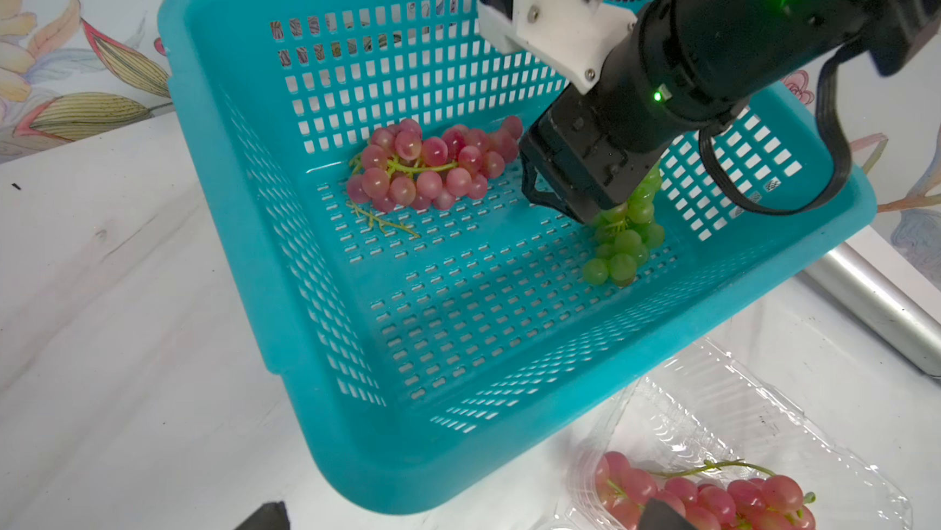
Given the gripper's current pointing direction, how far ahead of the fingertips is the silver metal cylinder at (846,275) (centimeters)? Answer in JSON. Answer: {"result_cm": 22.6}
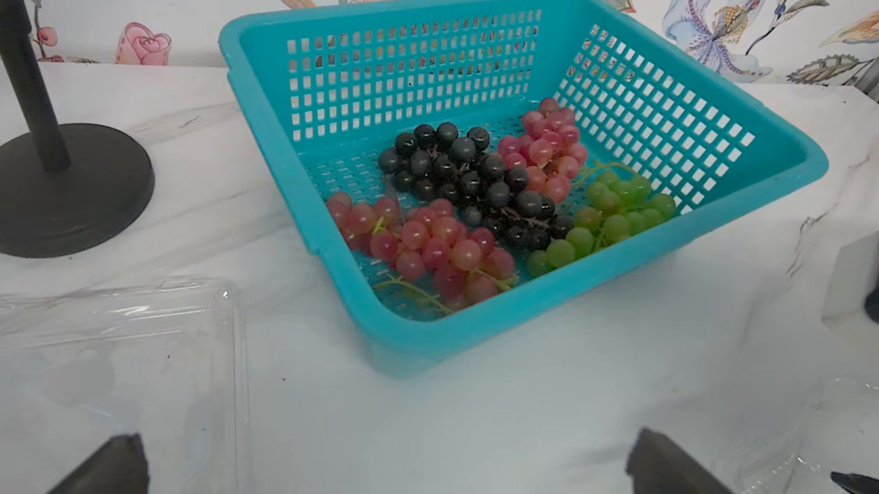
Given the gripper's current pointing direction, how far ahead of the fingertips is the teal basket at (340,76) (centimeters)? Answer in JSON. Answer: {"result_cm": 31.8}
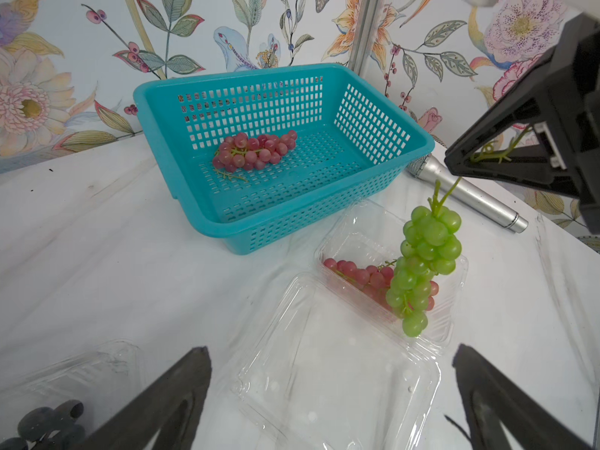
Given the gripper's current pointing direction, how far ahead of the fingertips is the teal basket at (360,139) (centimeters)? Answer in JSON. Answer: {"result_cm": 42.6}
